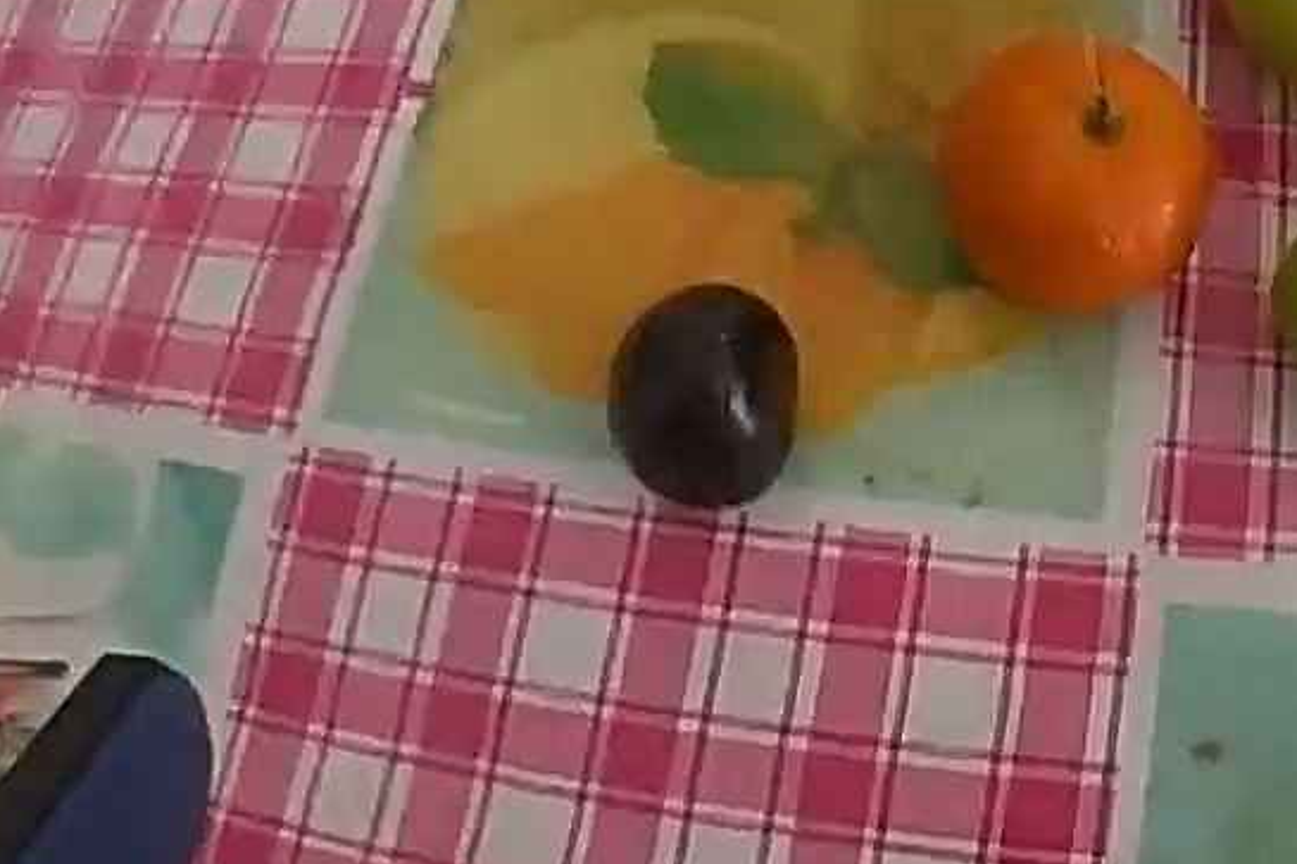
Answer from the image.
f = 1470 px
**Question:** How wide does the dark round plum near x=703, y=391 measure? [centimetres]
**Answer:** Approximately 2.5cm.

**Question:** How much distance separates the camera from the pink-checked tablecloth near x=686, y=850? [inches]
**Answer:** 7.0in or so.

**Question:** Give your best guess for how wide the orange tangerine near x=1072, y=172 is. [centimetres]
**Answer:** That'd be about 3.7cm.

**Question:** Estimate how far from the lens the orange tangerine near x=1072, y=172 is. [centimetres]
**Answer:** I'd say 18.4cm.

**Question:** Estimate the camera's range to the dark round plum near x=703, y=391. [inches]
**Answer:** I'd say 7.2in.

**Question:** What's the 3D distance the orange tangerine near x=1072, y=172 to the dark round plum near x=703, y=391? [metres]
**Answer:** About 0.054m apart.

